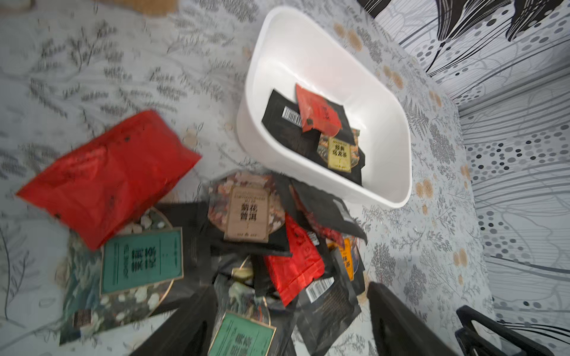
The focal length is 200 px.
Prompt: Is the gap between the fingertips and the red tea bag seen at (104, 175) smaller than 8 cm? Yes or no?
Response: No.

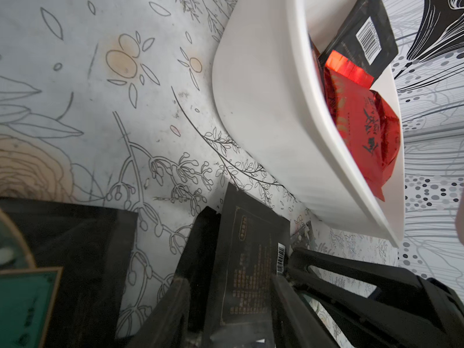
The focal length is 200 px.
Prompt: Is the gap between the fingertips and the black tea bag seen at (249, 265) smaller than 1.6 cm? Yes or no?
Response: No.

